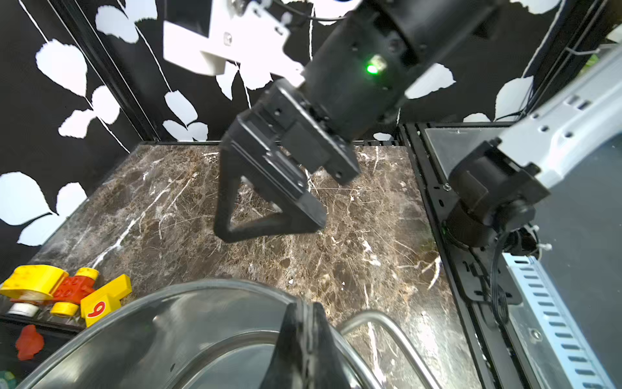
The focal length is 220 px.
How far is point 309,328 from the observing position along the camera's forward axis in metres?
0.077

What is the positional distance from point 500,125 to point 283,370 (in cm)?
70.4

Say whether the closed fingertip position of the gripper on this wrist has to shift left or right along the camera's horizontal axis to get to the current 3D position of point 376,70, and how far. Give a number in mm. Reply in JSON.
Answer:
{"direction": "right", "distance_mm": 36}

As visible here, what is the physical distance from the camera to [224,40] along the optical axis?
0.135 meters

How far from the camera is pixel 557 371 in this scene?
24.2 cm

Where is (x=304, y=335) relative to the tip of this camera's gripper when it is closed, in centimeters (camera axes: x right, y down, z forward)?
(0.0, -0.4, -2.1)

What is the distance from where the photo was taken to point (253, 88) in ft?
1.797

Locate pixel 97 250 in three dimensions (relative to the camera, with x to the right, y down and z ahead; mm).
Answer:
(-372, 104, 388)

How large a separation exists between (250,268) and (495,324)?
33.8cm

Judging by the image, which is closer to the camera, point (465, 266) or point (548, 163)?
point (548, 163)

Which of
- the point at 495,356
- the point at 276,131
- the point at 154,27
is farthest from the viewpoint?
the point at 154,27

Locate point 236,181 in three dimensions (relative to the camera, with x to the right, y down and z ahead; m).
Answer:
(-0.036, -0.003, 0.115)

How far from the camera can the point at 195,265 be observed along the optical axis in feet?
1.165

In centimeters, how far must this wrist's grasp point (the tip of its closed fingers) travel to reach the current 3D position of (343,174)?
6.6

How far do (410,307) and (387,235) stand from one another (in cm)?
10.6

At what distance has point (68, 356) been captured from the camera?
14.4 cm

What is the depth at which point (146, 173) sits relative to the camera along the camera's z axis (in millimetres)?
517

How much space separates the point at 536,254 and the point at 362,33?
1.370ft

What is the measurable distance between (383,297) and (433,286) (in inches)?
2.94

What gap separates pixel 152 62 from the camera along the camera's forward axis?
20.87 inches

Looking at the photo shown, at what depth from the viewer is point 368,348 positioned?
26.8 cm

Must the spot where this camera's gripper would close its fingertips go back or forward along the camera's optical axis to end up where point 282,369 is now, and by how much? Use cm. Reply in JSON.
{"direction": "back", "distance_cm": 3.5}

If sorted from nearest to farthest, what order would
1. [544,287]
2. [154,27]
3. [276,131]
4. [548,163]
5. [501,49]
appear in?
[276,131] → [548,163] → [544,287] → [501,49] → [154,27]

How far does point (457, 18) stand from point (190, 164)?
551 millimetres

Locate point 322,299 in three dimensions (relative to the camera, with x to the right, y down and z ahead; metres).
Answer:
(0.024, 0.147, 0.308)

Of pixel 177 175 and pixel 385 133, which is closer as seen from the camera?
pixel 177 175

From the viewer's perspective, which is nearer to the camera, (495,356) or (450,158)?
(495,356)
